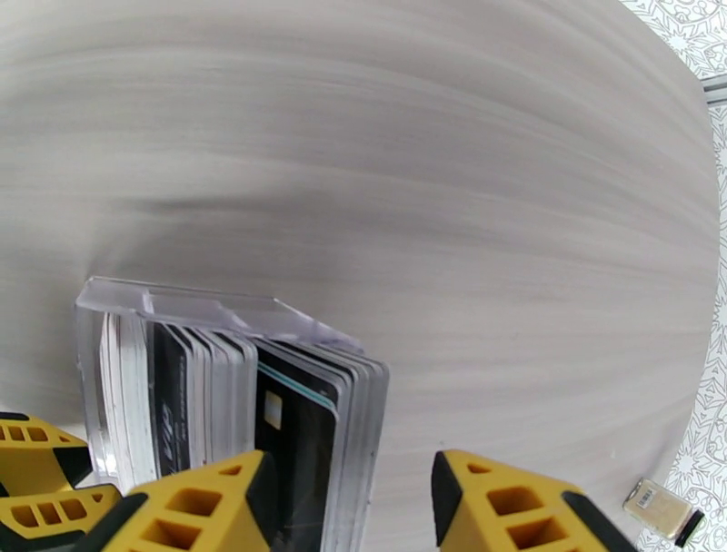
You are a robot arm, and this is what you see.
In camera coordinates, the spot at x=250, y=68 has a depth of 15.1 cm.
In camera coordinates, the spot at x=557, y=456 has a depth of 22.0 cm.
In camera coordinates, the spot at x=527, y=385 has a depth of 20.4 cm.
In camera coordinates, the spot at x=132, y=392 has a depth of 10.0 cm.
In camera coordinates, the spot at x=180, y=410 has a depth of 9.7 cm.
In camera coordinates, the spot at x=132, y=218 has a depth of 14.4 cm.
